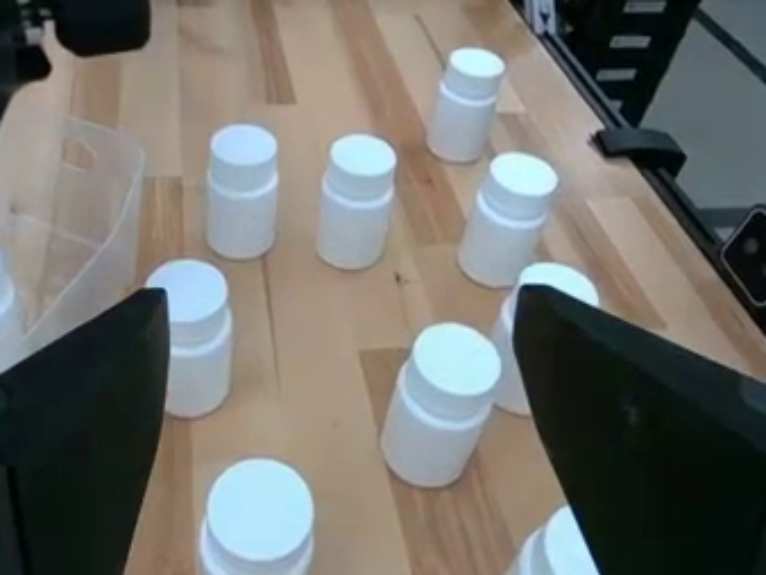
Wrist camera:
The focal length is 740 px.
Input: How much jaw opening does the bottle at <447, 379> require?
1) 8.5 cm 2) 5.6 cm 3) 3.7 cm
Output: 3
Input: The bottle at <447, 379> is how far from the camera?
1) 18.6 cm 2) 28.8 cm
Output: 2
